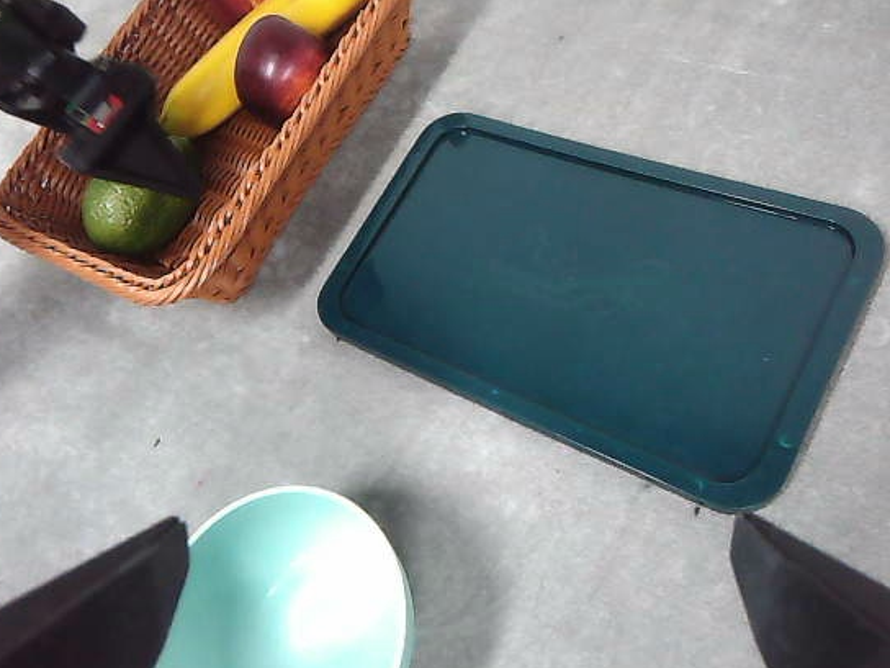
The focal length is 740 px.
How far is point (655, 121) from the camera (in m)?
0.429
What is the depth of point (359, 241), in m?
0.448
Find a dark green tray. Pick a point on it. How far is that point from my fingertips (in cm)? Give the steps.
Where the fingertips would meet: at (465, 538), depth ≈ 12.3 cm
Dark green tray: at (611, 297), depth ≈ 38.6 cm
Ahead = object depth - fingertip depth = 38.6 - 12.3 = 26.3 cm
Right of the fingertips ≈ 7.8 cm
Down from the fingertips ≈ -6.3 cm
Total distance = sqrt(ahead^2 + right^2 + down^2) = sqrt(26.3^2 + 7.8^2 + (-6.3)^2) = 28.1 cm
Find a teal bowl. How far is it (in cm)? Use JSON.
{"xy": [275, 626], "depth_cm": 36.6}
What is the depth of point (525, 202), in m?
0.428
